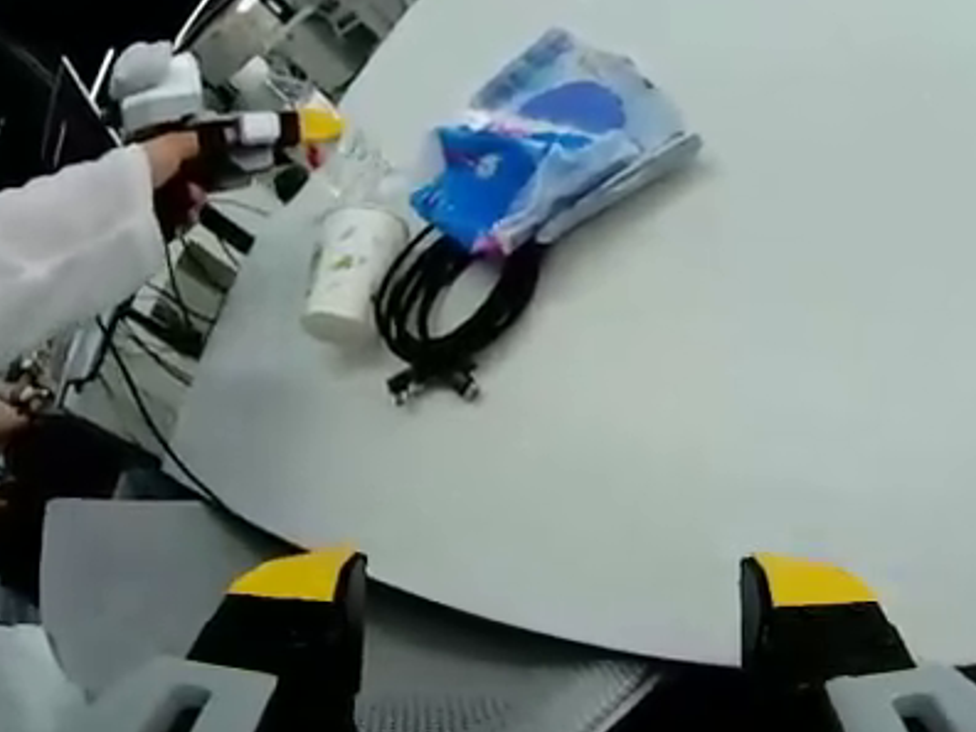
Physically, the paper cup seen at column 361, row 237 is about 3.7 inches in length.
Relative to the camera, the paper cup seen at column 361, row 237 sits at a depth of 12.7 inches.
